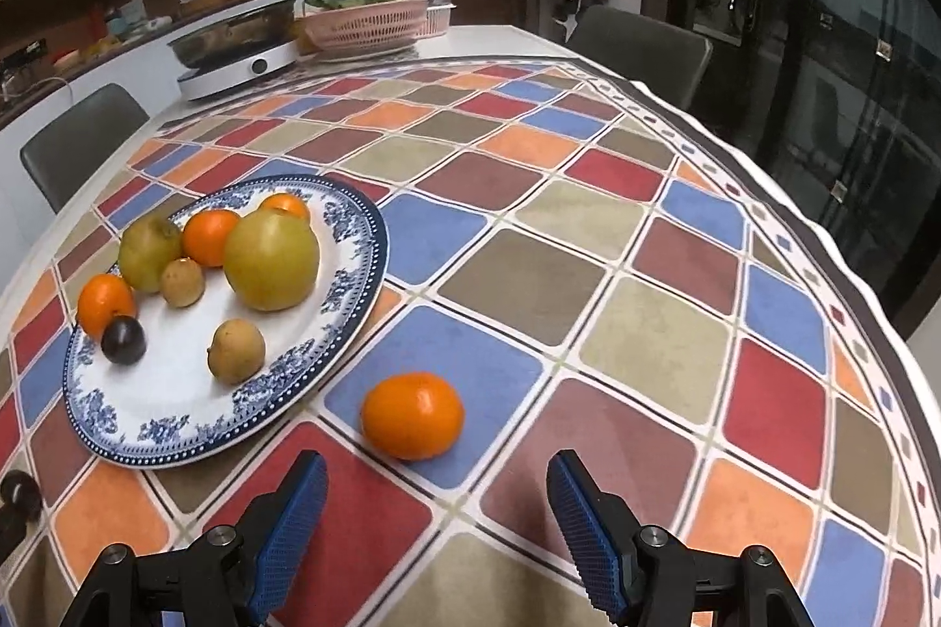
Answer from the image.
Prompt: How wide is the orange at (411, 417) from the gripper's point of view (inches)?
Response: 1.4 inches or so.

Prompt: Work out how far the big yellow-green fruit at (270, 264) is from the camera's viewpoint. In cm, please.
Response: Around 16.5 centimetres.

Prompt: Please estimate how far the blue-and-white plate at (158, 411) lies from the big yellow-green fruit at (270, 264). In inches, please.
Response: They're about 3.5 inches apart.

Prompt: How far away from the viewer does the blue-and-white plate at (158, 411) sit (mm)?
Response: 153 millimetres or so.

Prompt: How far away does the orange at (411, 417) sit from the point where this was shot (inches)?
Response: It's 5.0 inches away.

